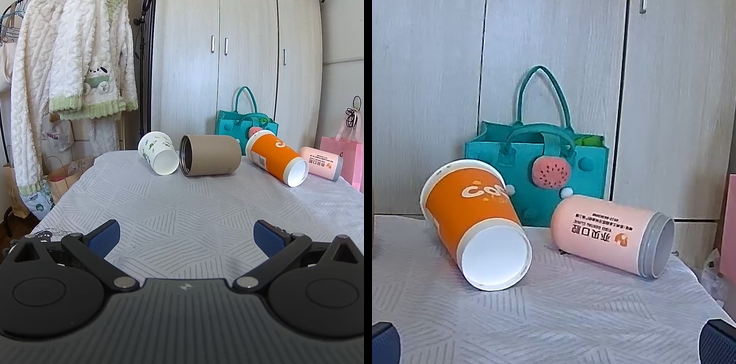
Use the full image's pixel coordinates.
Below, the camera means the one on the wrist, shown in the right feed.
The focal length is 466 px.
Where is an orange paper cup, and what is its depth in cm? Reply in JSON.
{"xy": [477, 232], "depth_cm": 35.2}
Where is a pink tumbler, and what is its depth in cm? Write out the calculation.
Position in the image: (612, 235)
Edges: (550, 221), (671, 249)
Apparent span = √((671 - 550)² + (249 - 221)²) = 124 px
Actual span ≈ 11.9 cm
Distance = focal length · actual span / apparent span = 466 · 11.9 / 124 = 44.7 cm
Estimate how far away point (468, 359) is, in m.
0.275
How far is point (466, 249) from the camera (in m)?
0.352
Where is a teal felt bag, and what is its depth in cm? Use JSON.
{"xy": [537, 167], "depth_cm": 91.6}
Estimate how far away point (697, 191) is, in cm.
124.5
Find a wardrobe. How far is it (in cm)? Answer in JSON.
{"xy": [543, 4], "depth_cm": 102.3}
